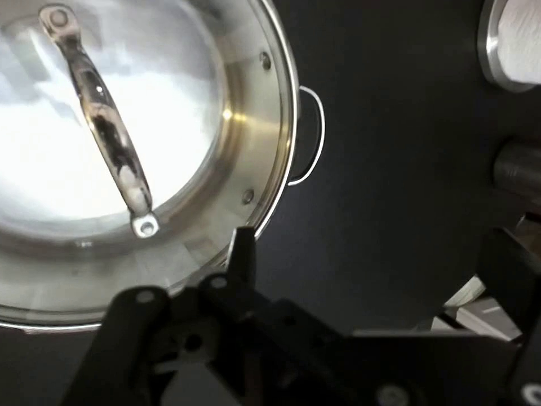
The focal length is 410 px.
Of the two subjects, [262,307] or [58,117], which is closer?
[262,307]

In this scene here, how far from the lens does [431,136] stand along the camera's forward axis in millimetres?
507

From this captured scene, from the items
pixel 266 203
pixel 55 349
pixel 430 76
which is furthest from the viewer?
pixel 430 76

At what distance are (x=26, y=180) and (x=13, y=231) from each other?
0.136 ft

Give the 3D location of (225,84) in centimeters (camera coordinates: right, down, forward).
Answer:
(-4.0, -10.5, 36.9)

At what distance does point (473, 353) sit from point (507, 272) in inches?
2.33

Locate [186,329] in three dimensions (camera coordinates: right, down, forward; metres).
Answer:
(-0.023, 0.034, 0.113)

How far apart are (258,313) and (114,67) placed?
29.5 cm

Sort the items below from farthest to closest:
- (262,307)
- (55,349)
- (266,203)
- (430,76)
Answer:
(430,76), (55,349), (266,203), (262,307)

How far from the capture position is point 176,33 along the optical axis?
341 millimetres

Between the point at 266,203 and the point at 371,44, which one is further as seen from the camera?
the point at 371,44

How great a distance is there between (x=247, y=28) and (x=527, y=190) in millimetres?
463

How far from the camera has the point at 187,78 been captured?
0.356 m

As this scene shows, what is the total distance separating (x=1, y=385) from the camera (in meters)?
0.373

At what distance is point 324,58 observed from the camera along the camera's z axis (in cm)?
40.7

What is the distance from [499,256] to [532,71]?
17.49 inches

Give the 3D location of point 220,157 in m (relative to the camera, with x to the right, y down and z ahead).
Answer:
(-0.045, -0.042, 0.378)

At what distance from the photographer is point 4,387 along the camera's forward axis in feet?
1.228

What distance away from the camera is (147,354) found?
0.308ft

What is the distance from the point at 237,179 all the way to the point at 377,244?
25.2 centimetres

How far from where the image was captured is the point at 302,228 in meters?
0.463

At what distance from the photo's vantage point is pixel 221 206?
1.162 feet
